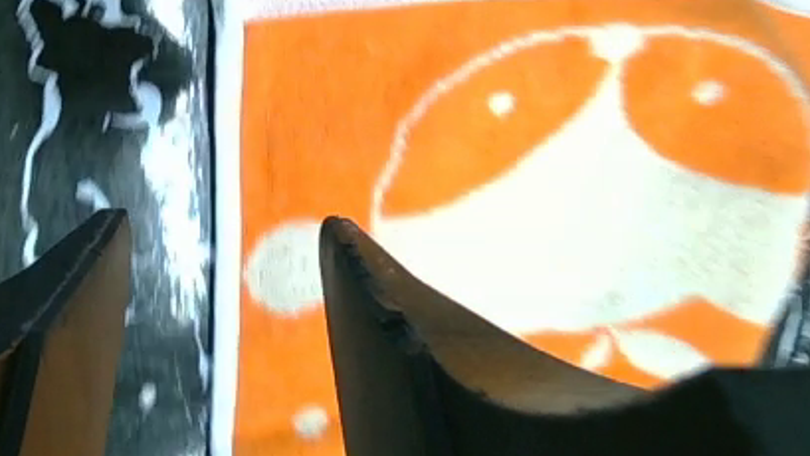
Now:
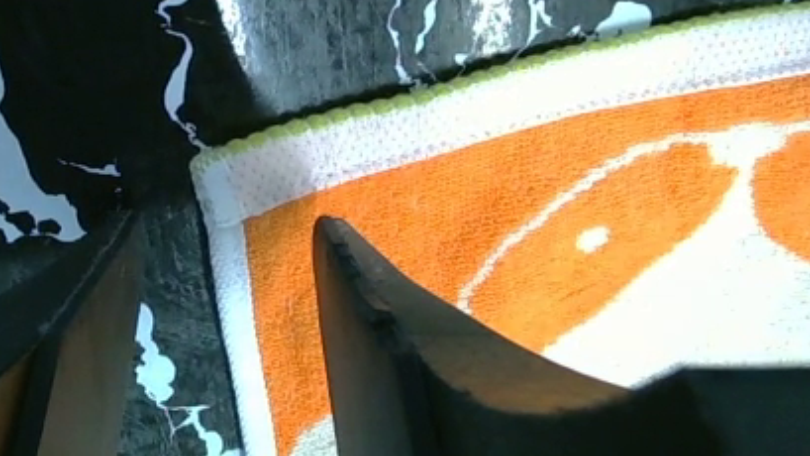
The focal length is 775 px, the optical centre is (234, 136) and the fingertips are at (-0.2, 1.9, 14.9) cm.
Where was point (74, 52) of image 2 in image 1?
out of view
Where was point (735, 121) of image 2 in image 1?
[610, 22]
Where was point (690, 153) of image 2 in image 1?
[575, 43]
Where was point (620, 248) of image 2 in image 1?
[522, 117]
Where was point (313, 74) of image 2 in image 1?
out of view
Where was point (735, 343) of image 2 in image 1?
[608, 224]
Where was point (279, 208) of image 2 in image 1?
[271, 23]
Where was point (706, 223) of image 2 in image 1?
[586, 106]
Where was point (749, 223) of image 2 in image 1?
[618, 112]
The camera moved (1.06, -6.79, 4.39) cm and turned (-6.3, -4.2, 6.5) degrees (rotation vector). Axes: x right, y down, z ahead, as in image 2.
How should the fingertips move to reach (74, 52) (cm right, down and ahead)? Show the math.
Match in image 1: out of view, so can't triangulate
Estimated depth: about 13.6 cm
Right of the camera = (x - centre x) * depth / focal length = (74 - 234) * 13.6 / 775 = -2.8 cm
Down from the camera = (y - centre y) * depth / focal length = (52 - 136) * 13.6 / 775 = -1.5 cm
Offset = (right, down, depth) - fingertips = (-2.8, -1.5, 13.6) - (-0.2, 1.9, 14.9) = (-2.6, -3.4, -1.3) cm
If I closed now, would that point be between the fingertips? no
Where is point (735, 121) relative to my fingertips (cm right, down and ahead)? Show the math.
Match in image 1: (610, 22)
Lens distortion: small
With the camera's turn undone = (610, 22) rotated by (6.3, 4.2, -6.5) degrees = (672, -122)
Shift in y = -122 - 121 = -243 px
Pixels from centre = -122 - 136 = -258 px
Depth = (focal length * move down - pixels from centre * move ahead) / shift = (775 * (-6.79) - (-258) * 4.39) / (-243) = (-5262.25 - (-1132.62)) / (-243) = -4129.63 / (-243) = 17.0 cm
Right of the camera = (x - centre x) * depth / focal length = (735 - 234) * 17.0 / 775 = 11.0 cm
Down from the camera = (y - centre y) * depth / focal length = (121 - 136) * 17.0 / 775 = -0.3 cm
Offset = (right, down, depth) - fingertips = (11.0, -0.3, 17.0) - (-0.2, 1.9, 14.9) = (11.2, -2.2, 2.1) cm
If I closed now, would that point be between the fingertips? no
